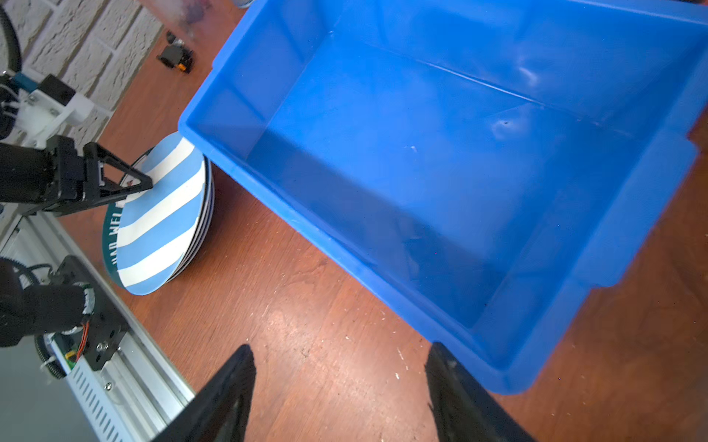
How far ahead along the tool axis is the blue-white striped plate at (160, 215) from the TCP?
(1) 0.9 inches
(2) 2.0 inches
(3) 4.4 inches
(4) 9.3 inches
(4) 9.3 inches
How far ahead along the tool axis is the blue plastic bin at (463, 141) from the TCP?
(1) 7.9 inches
(2) 3.6 inches
(3) 1.6 inches
(4) 0.8 inches
(1) 7.9 inches
pointing at the blue plastic bin: required horizontal and vertical move
(1) 5.2 inches to the right, 1.4 inches down
(2) 5.2 inches to the left, 1.4 inches up
(3) 5.2 inches to the left, 1.4 inches down
(4) 5.2 inches to the right, 1.4 inches up
(4) 5.2 inches to the right, 1.4 inches up
what sideways move puts the gripper in line with the blue-white striped plate at (160, 215)?
(1) 9.3 inches to the right
(2) 9.3 inches to the left
(2) 9.3 inches to the left
